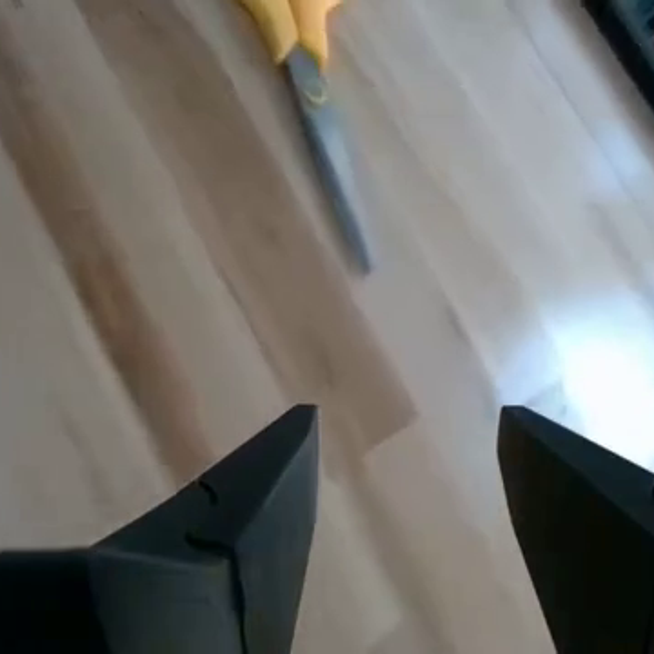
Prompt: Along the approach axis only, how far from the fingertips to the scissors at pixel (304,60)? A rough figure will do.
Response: 18 centimetres

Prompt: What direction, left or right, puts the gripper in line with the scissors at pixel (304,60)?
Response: Left

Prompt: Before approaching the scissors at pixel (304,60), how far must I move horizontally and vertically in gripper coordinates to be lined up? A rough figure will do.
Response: Left: 4 centimetres; up: 7 centimetres

